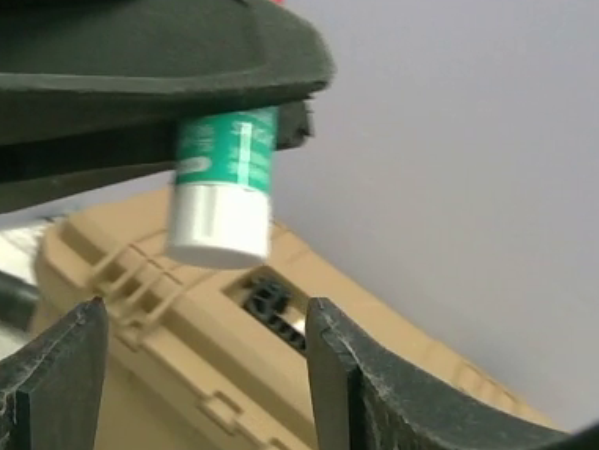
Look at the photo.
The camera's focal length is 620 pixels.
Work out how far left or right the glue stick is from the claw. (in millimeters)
right 4 millimeters
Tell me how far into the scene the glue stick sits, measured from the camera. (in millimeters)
113 millimeters
